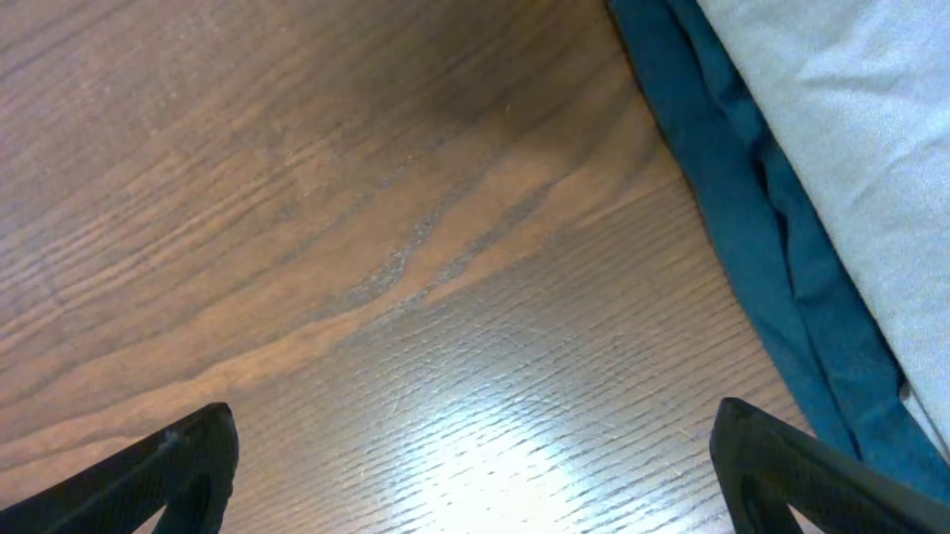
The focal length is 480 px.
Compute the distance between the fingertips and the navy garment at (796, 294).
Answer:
16.5 cm
